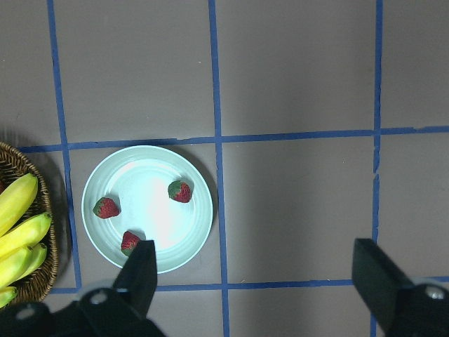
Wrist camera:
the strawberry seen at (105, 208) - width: 3.3 centimeters.
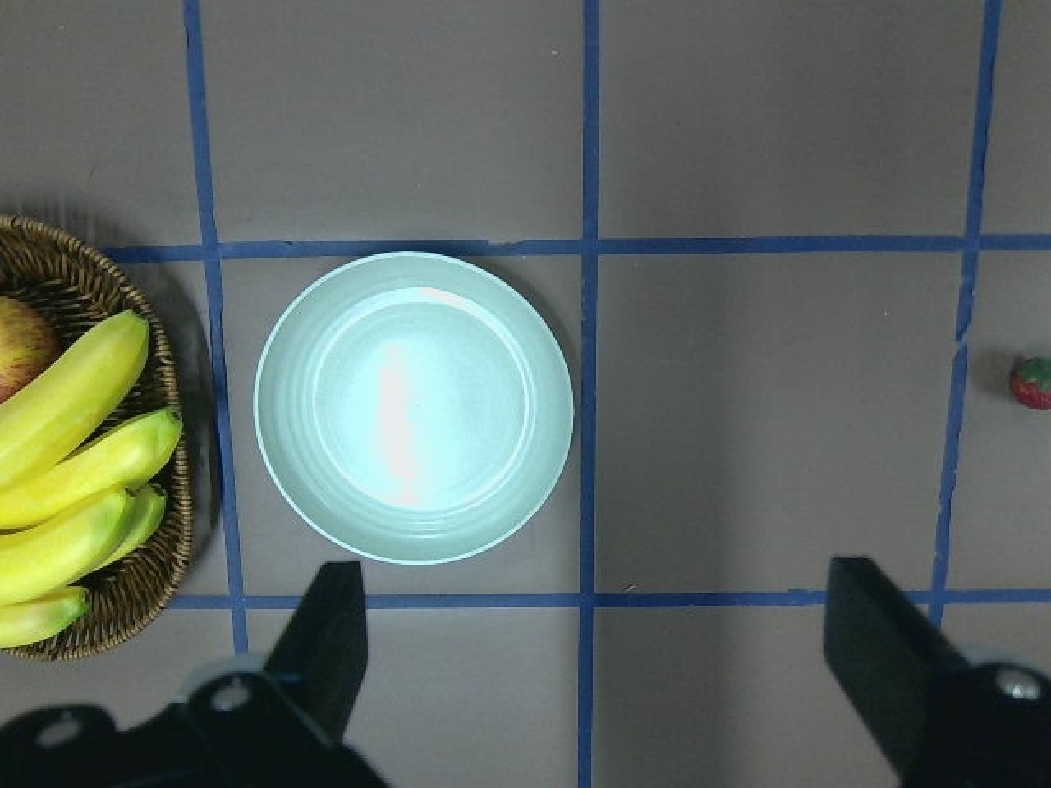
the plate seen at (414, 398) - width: 19.8 centimeters.
